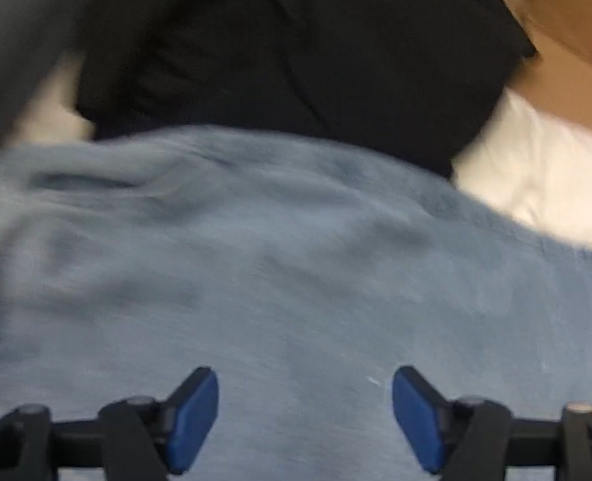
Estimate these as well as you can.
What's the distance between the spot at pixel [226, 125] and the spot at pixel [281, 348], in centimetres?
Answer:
Approx. 12.2 centimetres.
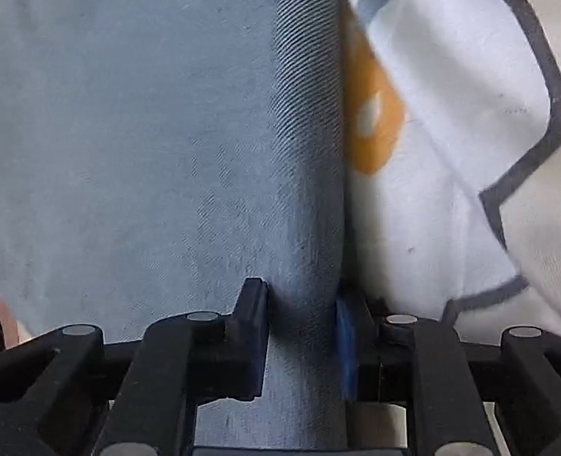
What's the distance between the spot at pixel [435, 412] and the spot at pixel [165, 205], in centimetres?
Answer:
Approx. 14.4 centimetres.
